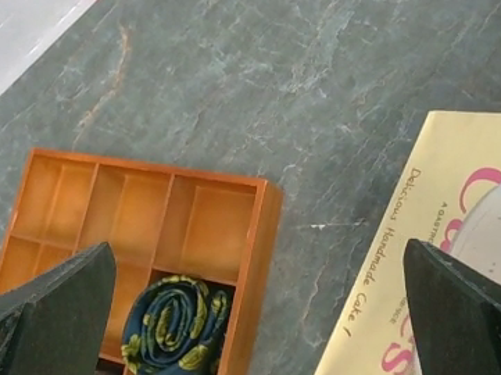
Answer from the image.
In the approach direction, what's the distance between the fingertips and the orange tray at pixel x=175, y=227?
The orange tray at pixel x=175, y=227 is 8 inches ahead.

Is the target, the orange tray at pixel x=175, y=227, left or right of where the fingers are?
I'm going with left.

